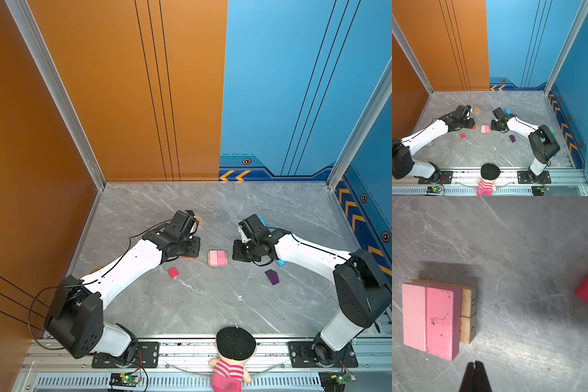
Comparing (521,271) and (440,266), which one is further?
(440,266)

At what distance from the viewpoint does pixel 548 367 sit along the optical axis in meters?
0.142

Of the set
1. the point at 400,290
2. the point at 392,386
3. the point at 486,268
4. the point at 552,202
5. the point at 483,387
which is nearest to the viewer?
the point at 483,387

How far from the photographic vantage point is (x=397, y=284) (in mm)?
181

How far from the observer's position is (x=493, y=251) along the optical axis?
137 mm

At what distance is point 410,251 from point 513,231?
119mm

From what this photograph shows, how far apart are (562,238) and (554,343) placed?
0.262 feet

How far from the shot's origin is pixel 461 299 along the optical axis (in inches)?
5.46

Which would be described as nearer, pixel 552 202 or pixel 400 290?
pixel 552 202

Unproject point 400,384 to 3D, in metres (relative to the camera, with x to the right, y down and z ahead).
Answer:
(-0.126, 0.119, 0.210)

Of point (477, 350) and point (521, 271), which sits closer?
point (521, 271)

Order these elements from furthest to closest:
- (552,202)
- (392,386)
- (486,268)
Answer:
(392,386) → (486,268) → (552,202)

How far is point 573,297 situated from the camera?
12.6cm

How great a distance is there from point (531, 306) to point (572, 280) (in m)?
0.036

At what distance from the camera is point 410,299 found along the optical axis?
0.459 feet

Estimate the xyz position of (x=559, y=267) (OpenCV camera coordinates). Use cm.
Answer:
(5.4, -2.0, 12.5)

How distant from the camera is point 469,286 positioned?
0.151 meters

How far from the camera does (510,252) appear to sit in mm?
133

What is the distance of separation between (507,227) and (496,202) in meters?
0.023

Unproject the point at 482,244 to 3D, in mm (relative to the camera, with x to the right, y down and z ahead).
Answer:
(-7, -44, 139)

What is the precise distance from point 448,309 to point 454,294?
14mm

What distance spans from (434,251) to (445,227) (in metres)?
0.027

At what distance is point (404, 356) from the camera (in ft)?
0.651
